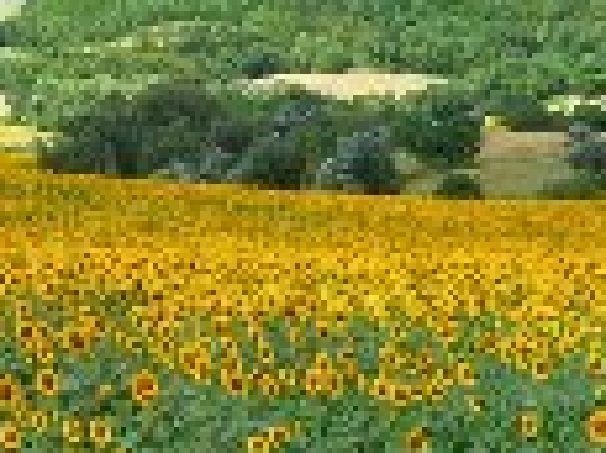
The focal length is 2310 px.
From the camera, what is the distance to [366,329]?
63.7ft

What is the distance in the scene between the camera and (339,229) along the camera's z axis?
147ft

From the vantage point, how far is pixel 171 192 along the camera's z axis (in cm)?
5459

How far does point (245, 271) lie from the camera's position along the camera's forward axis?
2507 centimetres

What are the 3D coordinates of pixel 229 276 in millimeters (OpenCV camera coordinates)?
(-764, 513, 23787)

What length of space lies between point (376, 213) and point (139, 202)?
5033 millimetres

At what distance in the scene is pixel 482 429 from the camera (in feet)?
46.4

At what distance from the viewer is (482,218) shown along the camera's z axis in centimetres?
4784

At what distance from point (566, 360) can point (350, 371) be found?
3554 millimetres

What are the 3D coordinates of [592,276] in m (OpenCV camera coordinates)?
(3.28, 0.58, 27.35)

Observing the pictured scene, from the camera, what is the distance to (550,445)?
14.0 metres

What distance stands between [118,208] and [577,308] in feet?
86.4

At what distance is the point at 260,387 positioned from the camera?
14495 mm

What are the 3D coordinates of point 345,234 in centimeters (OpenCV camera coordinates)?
(73, 15, 4280)

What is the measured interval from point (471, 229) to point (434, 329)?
24.7 meters

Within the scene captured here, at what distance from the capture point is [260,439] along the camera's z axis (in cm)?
1203
